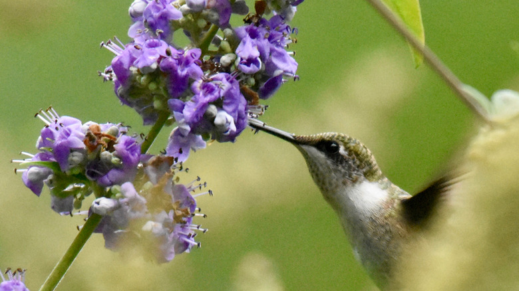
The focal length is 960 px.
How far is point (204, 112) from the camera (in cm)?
19.6
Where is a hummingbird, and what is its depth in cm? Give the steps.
Position in the image: (366, 198)
Opposite edges: (253, 119), (408, 240)
Apparent size = sqrt((408 - 253)**2 + (240 - 119)**2) = 197 px
True size ~ 5.6 cm
Depth = focal length * true size / apparent size = 960 * 5.6 / 197 = 27.3 cm
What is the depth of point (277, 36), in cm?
20.4
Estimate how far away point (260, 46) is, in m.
0.20
